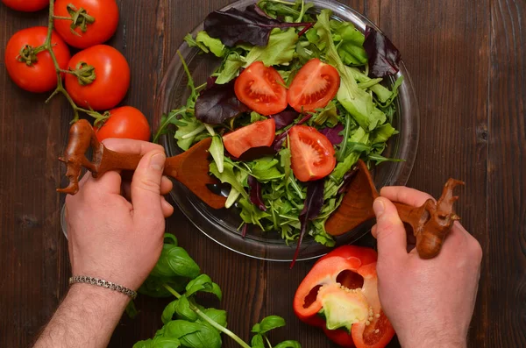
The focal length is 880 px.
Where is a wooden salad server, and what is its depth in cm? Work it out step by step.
Position in the image: (111, 159)
Endpoints: (66, 151), (216, 182)
Size in the image = √((216 − 66)² + (182 − 151)²) = 153 px
Actual size ≈ 14.8 cm
Distance from the camera = focal length × actual size / size in the image = 880 × 14.8 / 153 = 85.1 cm
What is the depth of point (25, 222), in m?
0.998
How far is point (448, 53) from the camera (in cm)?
97.7
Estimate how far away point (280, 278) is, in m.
0.985
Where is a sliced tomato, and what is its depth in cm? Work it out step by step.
Position in the image: (310, 153)
Endpoints: (300, 125), (320, 178)
Size in the image = √((320 − 300)² + (178 − 125)²) = 57 px
Actual size ≈ 5.8 cm
Distance from the camera = focal length × actual size / size in the image = 880 × 5.8 / 57 = 89.5 cm
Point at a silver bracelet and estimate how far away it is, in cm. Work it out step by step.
Position in the image: (103, 284)
Endpoints: (69, 278), (136, 293)
Size in the image = √((136 − 69)² + (293 − 278)²) = 69 px
Actual size ≈ 6.4 cm
Distance from the camera = focal length × actual size / size in the image = 880 × 6.4 / 69 = 81.6 cm
